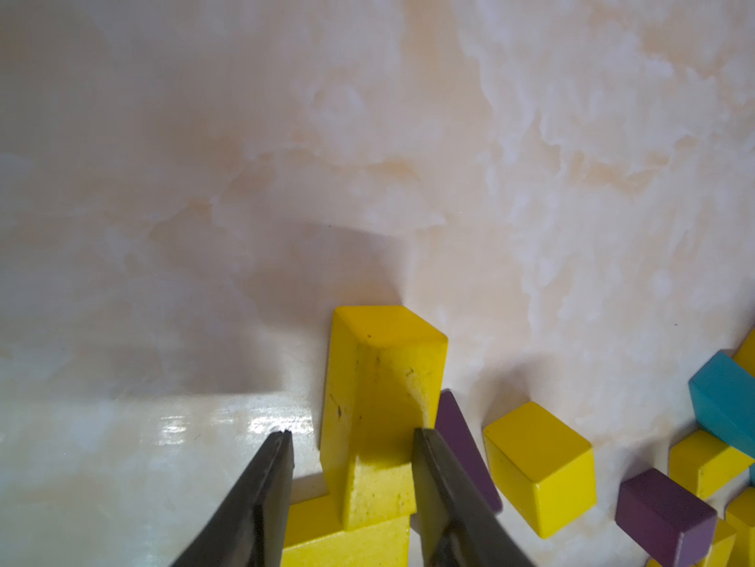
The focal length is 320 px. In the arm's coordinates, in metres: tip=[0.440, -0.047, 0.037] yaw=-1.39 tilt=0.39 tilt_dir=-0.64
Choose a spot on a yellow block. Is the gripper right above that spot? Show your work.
Yellow block: at (381, 393)
Going straight down, the gripper lands at: (349, 450)
Gap right in the picture ≈ 0.008 m
Gap up in the picture ≈ 0.018 m
Picture right, in the arm's axes = (cos(yaw), sin(yaw)) = (cos(-1.39), sin(-1.39)) = (0.180, -0.984)
Picture up, in the arm's axes = (-sin(yaw), cos(yaw)) = (0.984, 0.180)
Move = gap right × picture right + gap up × picture up = 0.008 × (0.180, -0.984) + 0.018 × (0.984, 0.180) = (0.019, -0.005) m
Goal = tip + move = (0.440, -0.047) + (0.019, -0.005) = (0.459, -0.052) m
Length of the move = √(0.019² + (-0.005)²) = 0.01965 m
Lined up (within 0.02 m)? 0.01965 < 0.02, so yes
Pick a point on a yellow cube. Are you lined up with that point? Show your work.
Yellow cube: at (539, 466)
Going straight down, the gripper lands at: (349, 450)
Gap right in the picture ≈ 0.078 m
Gap up in the picture ≈ -0.026 m
Picture right, in the arm's axes = (cos(yaw), sin(yaw)) = (cos(-1.39), sin(-1.39)) = (0.180, -0.984)
Picture up, in the arm's axes = (-sin(yaw), cos(yaw)) = (0.984, 0.180)
Move = gap right × picture right + gap up × picture up = 0.078 × (0.180, -0.984) + (-0.026) × (0.984, 0.180) = (-0.012, -0.081) m
Goal = tip + move = (0.440, -0.047) + (-0.012, -0.081) = (0.428, -0.128) m
Length of the move = √((-0.012)² + (-0.081)²) = 0.082 m
Lined up (within 0.02 m)? 0.082 ≥ 0.02, so no
